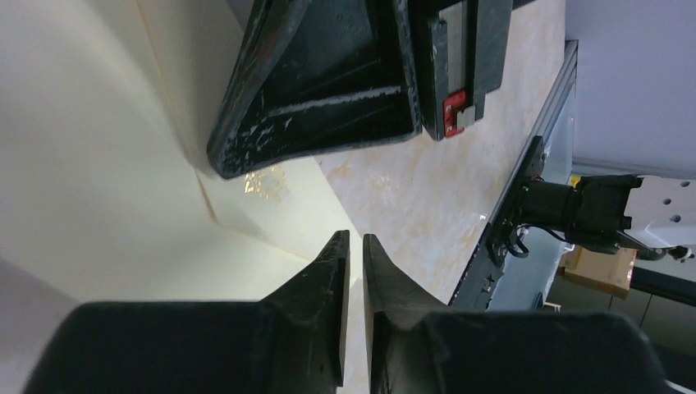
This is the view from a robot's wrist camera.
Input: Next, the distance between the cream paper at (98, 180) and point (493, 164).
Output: approx. 38.4 cm
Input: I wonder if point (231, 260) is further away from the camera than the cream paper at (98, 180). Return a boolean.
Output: true
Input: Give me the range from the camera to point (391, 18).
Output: approx. 9.7 cm
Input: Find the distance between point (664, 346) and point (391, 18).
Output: approx. 521.8 cm
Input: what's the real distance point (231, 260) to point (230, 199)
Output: approx. 2.9 cm
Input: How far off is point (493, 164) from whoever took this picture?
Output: approx. 41.0 cm
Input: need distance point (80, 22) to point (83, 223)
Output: approx. 6.2 cm
